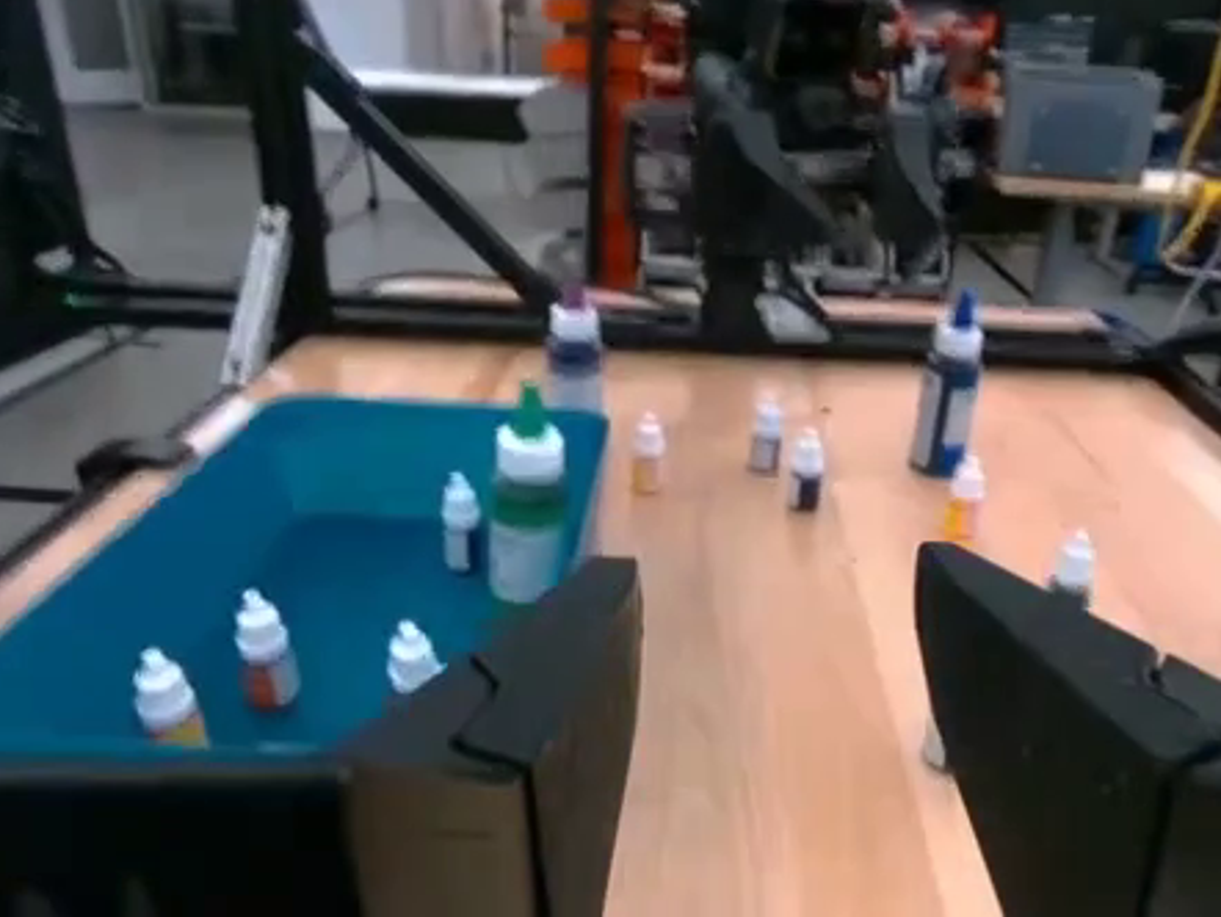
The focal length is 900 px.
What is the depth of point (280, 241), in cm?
69.8
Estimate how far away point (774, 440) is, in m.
0.556
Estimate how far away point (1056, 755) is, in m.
0.074
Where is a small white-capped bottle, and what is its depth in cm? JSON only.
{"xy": [459, 512], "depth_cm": 43.3}
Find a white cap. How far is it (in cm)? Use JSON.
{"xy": [167, 700], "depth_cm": 29.9}
